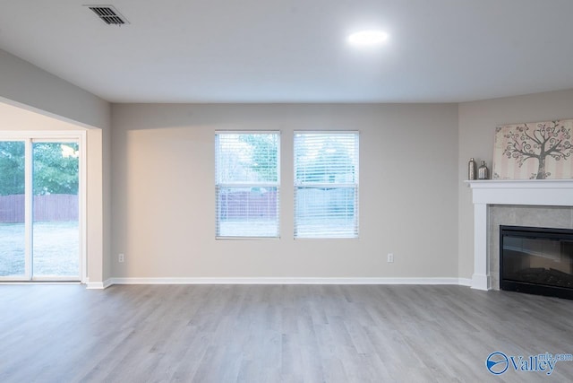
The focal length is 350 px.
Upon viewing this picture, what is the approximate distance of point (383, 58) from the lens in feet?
10.9

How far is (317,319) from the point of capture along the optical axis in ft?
12.2

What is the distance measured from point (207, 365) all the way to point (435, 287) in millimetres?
3479

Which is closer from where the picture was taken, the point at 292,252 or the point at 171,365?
the point at 171,365

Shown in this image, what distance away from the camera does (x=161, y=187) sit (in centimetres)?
512

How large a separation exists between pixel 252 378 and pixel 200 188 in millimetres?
3086

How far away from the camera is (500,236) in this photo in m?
4.84

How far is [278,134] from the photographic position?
514cm

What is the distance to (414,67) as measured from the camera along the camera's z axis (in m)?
3.58

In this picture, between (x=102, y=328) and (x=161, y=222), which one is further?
(x=161, y=222)

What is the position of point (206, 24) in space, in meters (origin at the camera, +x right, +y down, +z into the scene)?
(-0.60, -1.25, 2.63)

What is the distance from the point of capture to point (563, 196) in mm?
4352

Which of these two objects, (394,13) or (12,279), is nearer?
(394,13)

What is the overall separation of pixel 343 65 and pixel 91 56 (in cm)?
239

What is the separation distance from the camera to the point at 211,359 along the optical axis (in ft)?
9.36

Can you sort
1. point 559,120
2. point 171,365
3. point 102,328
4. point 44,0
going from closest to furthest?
point 44,0 → point 171,365 → point 102,328 → point 559,120

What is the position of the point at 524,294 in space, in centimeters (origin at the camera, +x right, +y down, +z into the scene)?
(310, 134, 460)

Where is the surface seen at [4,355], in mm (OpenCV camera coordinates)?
(-2353, 1365, 2936)

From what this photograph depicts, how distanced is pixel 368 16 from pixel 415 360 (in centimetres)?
266

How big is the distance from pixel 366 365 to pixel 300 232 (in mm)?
2556

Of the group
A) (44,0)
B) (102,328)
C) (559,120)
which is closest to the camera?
(44,0)

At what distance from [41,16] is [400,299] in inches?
178

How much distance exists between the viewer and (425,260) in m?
5.12
